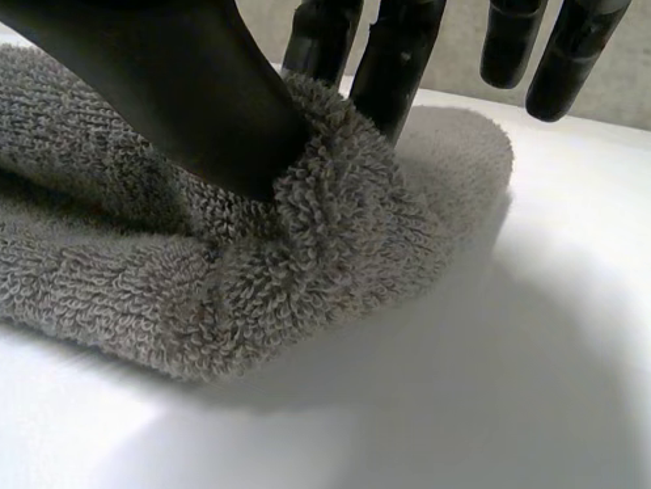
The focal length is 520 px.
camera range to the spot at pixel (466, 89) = 67.6 centimeters
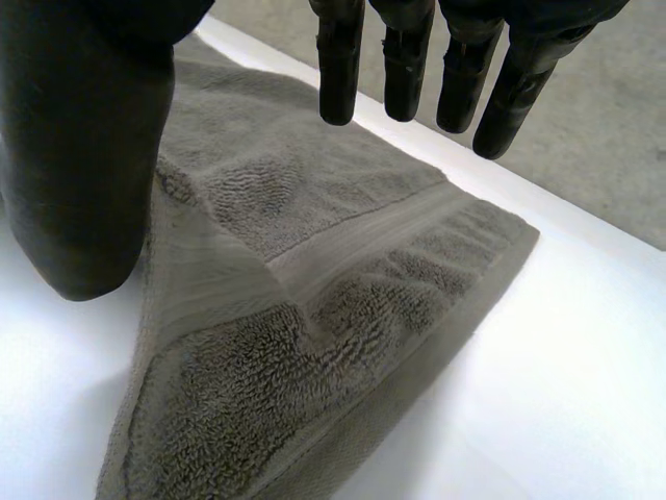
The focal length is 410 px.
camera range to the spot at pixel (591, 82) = 54.6 centimeters
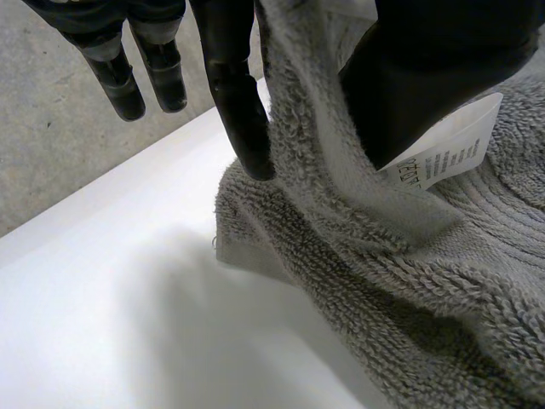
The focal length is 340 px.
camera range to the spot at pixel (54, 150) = 49.4 centimeters
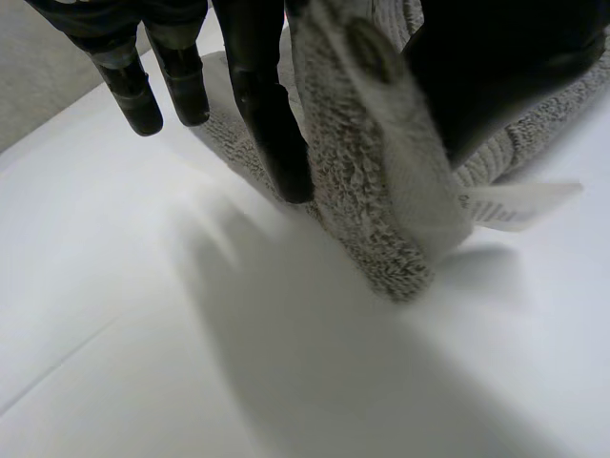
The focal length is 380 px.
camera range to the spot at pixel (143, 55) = 61.4 centimeters
